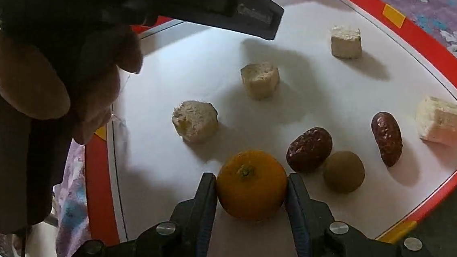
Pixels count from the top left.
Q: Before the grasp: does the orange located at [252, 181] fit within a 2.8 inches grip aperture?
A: Yes
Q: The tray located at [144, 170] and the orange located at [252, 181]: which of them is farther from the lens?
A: tray
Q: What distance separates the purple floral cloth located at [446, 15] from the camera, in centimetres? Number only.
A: 22.8
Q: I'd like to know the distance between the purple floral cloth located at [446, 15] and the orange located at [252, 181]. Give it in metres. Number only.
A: 0.327
